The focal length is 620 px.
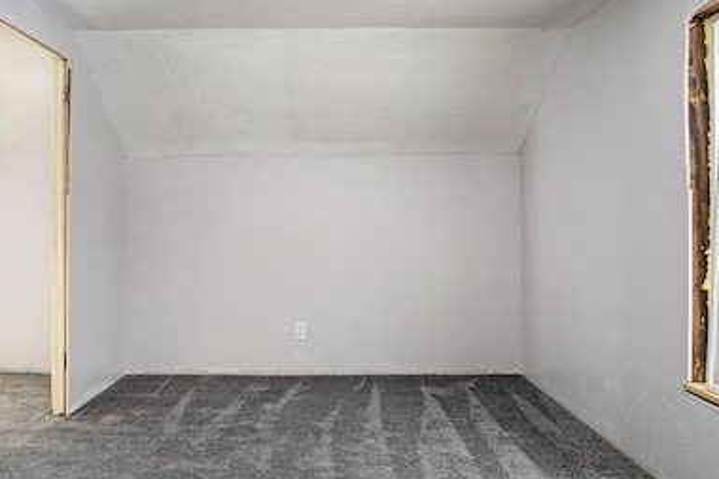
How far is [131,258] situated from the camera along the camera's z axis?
14.3 feet

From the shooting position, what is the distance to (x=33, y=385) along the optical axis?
13.0 ft

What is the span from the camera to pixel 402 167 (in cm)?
445

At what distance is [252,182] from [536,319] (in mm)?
2165

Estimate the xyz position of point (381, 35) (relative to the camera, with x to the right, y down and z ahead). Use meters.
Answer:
(0.12, -1.18, 3.51)

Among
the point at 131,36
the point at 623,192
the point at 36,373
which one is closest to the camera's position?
the point at 623,192

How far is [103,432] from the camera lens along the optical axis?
121 inches

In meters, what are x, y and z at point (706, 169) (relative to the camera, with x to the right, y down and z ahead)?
(1.26, -0.26, 2.30)

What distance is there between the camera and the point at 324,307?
14.5 ft

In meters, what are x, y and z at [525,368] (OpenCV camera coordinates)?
(1.15, 0.89, 4.39)

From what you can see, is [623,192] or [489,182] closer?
[623,192]

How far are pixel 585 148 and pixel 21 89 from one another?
11.2 feet

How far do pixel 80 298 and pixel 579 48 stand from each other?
10.3 feet

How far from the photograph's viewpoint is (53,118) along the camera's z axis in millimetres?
3326

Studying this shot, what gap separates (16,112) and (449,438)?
339 centimetres

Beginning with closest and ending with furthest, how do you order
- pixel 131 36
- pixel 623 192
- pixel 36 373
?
pixel 623 192 < pixel 131 36 < pixel 36 373

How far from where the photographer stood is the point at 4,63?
3557 mm

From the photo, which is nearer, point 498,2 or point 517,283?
point 498,2

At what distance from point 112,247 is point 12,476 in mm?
1838

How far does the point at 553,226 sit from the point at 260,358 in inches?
86.2

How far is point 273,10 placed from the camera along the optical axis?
3075 millimetres

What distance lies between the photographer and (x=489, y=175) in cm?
447
